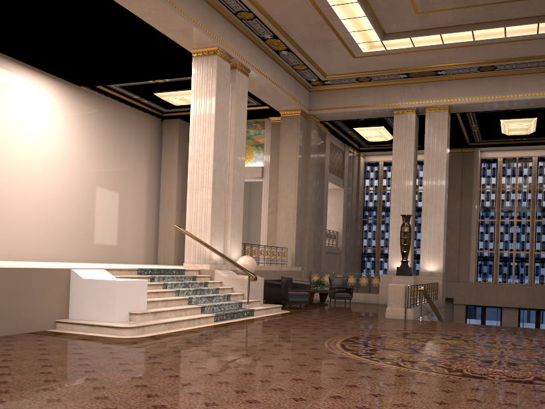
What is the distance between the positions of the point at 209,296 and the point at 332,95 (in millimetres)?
10289

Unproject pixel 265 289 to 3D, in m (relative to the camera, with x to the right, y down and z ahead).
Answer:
(-0.20, 2.39, 16.17)

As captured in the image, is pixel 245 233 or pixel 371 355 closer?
pixel 371 355

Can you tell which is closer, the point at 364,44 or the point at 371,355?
the point at 371,355

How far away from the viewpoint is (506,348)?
8.69 metres

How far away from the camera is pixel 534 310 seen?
2286cm

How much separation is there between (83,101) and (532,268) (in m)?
18.4

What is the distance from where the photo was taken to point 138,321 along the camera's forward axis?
9.25 m

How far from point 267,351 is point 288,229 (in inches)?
469

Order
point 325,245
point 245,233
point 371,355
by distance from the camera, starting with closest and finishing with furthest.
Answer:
point 371,355 < point 325,245 < point 245,233

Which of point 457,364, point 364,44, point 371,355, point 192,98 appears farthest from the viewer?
point 364,44

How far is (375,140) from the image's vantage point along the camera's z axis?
77.1ft

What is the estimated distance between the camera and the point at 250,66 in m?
15.9

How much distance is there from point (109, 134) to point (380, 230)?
42.2ft

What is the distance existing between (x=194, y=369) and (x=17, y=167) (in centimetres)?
1178

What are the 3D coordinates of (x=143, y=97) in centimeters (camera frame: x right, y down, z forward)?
(-426, -351, 1960)

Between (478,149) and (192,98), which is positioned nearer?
(192,98)

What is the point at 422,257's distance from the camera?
59.7 ft

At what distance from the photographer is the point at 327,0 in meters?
13.8

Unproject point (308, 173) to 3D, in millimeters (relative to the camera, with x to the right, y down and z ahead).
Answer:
(1244, -1059, 20059)

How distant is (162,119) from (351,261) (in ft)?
33.4

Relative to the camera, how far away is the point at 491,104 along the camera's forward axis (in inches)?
713

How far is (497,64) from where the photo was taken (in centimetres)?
1714
